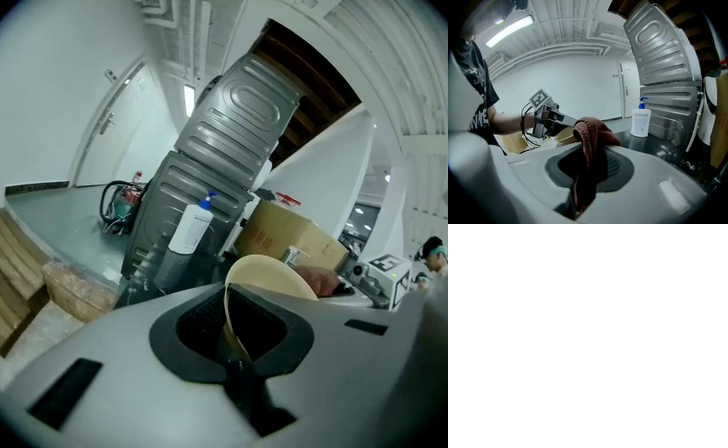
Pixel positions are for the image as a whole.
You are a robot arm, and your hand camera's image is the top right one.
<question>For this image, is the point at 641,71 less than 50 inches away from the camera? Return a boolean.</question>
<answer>true</answer>
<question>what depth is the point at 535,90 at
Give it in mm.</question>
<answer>1658 millimeters</answer>
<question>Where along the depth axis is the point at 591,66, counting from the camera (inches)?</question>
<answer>72.3 inches</answer>
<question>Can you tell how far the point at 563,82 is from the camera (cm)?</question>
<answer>177.1 centimeters</answer>
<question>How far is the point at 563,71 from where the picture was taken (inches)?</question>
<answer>67.7 inches</answer>
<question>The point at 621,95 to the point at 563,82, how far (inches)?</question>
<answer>75.0 inches</answer>
